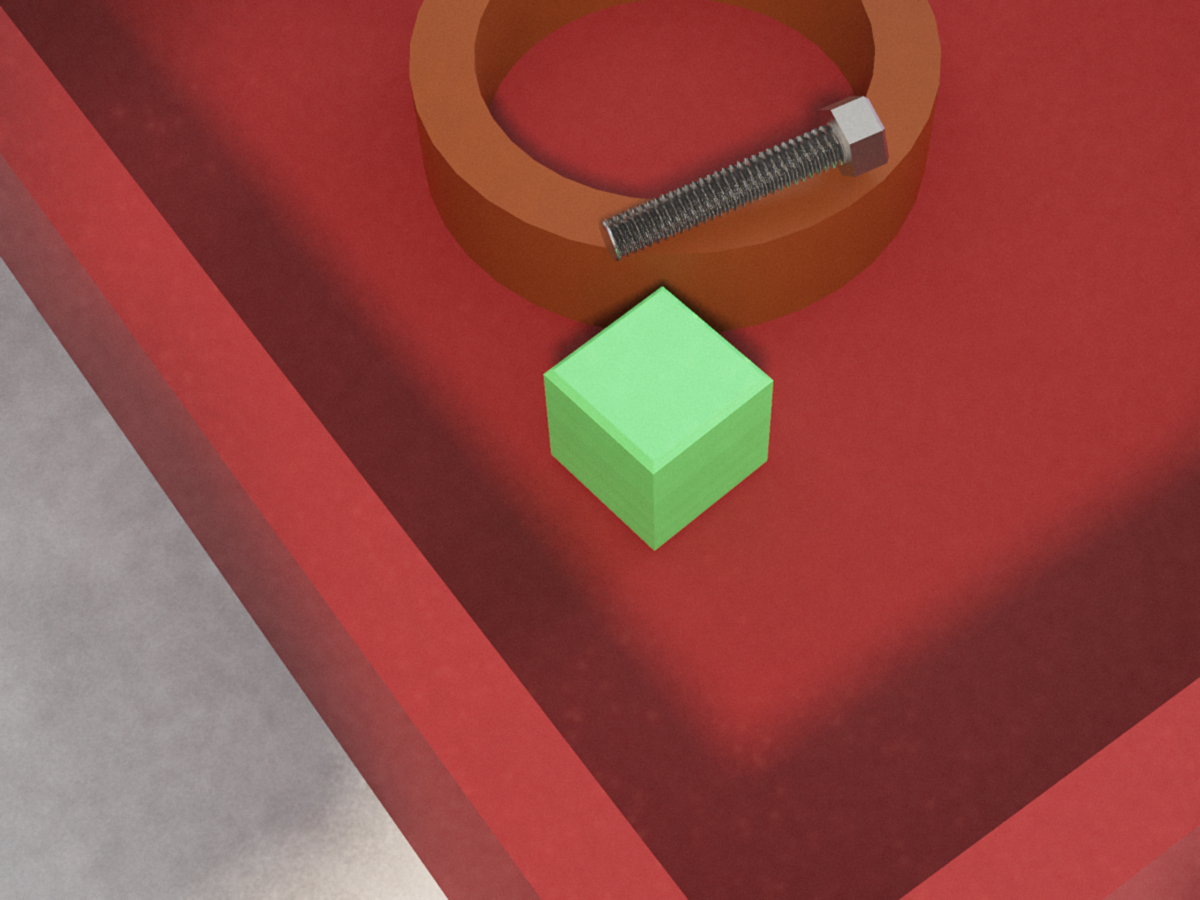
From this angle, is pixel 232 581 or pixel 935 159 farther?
pixel 935 159

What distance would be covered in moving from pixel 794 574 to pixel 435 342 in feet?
0.27

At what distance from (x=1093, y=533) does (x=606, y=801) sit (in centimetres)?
13.4

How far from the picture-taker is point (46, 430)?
354 mm

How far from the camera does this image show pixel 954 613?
32.5 centimetres

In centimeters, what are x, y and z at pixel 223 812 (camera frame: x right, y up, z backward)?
(-6.1, -5.9, -31.2)

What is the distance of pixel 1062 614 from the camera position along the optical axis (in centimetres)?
32.4

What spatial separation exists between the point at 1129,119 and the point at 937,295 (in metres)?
0.06

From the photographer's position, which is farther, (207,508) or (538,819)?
(207,508)

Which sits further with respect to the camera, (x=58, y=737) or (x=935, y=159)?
(x=935, y=159)

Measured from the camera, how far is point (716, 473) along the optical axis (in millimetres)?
329

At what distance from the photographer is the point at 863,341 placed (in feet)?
1.17

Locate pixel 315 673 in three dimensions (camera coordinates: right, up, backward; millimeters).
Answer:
(-44, -34, -296)

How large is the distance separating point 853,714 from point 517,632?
0.06m

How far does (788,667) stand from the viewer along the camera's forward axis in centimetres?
32.0

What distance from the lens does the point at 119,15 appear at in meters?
0.41

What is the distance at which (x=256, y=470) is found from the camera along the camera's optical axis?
259 mm

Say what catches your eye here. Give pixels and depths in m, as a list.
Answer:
- bolt (759, 176): 0.335 m
